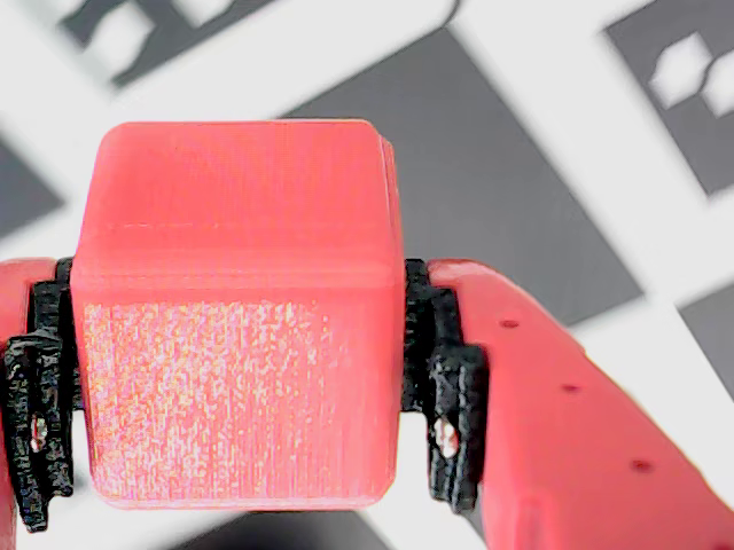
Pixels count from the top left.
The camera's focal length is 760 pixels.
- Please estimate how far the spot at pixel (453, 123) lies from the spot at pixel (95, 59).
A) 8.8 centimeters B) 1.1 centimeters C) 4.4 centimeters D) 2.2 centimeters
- C
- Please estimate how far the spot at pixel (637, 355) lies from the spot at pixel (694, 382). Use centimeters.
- 1.1 centimeters
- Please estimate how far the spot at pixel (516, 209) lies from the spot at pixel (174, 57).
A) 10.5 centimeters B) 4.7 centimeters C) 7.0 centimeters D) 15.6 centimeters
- B
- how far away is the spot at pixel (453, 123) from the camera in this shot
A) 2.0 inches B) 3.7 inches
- B
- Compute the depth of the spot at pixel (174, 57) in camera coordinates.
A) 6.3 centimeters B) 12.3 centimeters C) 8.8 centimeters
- C
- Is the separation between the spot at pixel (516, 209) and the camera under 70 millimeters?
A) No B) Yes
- A
